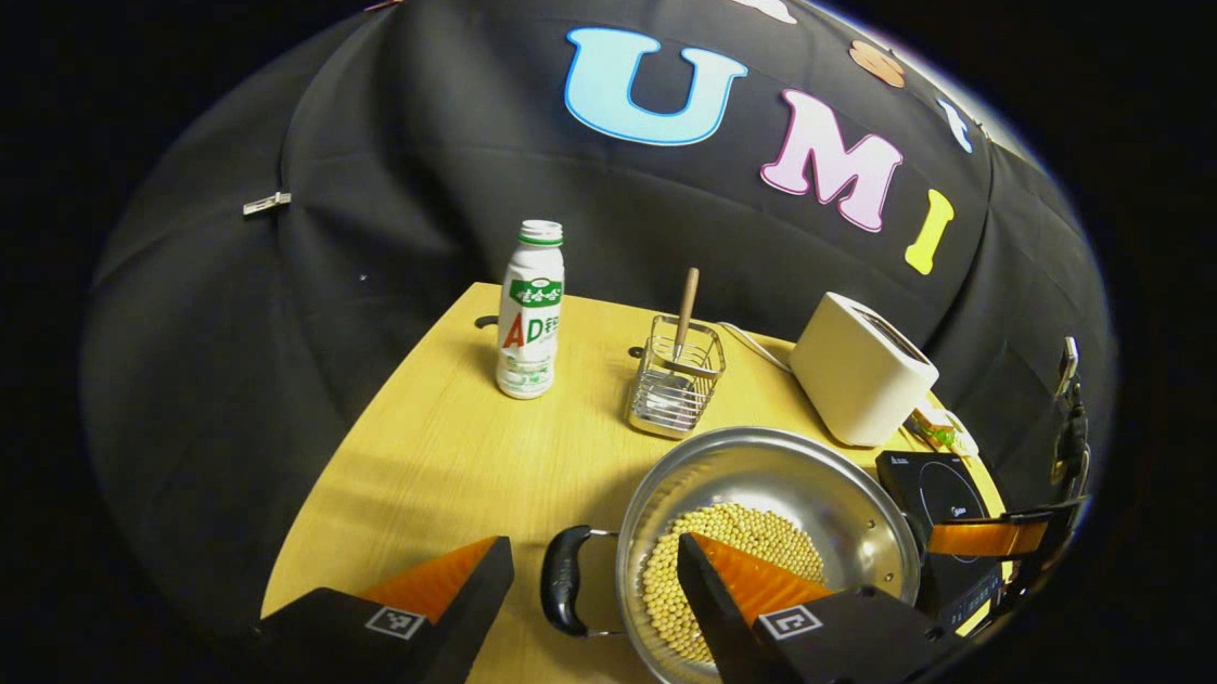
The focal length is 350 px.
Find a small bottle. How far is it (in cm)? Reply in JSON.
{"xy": [530, 297], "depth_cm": 28.9}
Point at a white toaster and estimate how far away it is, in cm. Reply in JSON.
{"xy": [862, 370], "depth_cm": 37.3}
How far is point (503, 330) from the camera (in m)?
0.315
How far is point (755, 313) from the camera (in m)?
0.732
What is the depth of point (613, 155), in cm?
49.3
